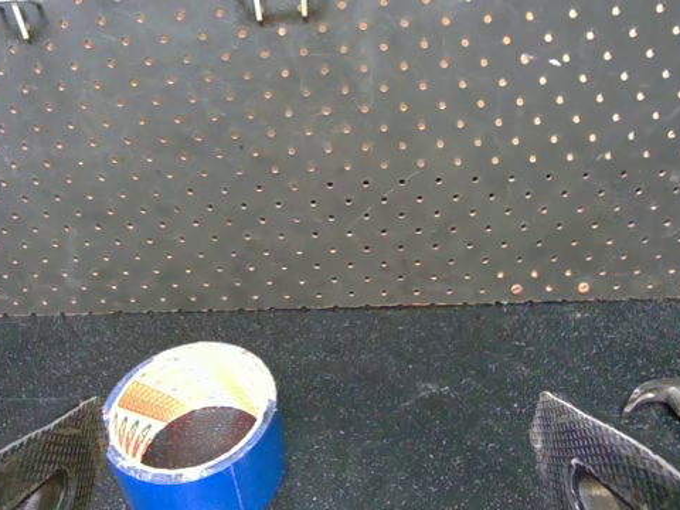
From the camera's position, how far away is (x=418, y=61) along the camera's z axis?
0.294 meters

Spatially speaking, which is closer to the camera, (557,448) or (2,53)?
(557,448)

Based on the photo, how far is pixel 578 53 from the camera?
0.289 m

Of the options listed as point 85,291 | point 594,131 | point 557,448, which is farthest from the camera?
point 85,291

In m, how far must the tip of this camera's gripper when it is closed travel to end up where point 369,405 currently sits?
0.200

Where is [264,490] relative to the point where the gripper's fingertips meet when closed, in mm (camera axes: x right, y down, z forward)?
(-34, 88, 132)

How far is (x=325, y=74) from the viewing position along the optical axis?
29.9 cm

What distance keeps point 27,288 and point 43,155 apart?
12.1 cm

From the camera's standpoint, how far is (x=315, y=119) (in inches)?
12.28

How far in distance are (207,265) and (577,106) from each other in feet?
0.929

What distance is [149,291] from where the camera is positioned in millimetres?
375

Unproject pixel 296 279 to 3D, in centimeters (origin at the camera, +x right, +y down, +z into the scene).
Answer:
(-3.5, 2.0, 36.6)

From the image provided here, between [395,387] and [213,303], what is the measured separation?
16.8 cm

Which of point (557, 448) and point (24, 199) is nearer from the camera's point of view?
point (557, 448)

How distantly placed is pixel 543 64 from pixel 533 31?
0.067ft

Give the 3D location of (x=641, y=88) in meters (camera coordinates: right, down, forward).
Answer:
(0.188, -0.104, 0.298)

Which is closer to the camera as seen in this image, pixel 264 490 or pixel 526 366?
pixel 264 490

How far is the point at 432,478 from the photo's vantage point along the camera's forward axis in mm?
245

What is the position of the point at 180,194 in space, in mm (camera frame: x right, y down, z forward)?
(-118, -45, 339)

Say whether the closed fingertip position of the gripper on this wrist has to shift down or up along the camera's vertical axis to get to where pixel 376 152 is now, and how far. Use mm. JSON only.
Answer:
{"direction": "up", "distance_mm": 102}

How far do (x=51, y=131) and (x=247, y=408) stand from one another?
239mm

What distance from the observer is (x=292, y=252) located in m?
0.356

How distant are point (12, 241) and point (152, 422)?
20.9 cm

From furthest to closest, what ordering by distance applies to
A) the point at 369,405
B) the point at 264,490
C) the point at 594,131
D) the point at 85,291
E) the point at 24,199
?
the point at 85,291
the point at 24,199
the point at 594,131
the point at 369,405
the point at 264,490

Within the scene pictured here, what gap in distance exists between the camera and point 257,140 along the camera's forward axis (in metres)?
0.320

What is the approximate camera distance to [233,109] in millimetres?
311

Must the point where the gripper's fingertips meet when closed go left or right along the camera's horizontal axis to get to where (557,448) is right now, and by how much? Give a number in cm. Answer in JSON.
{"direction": "right", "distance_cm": 4.6}
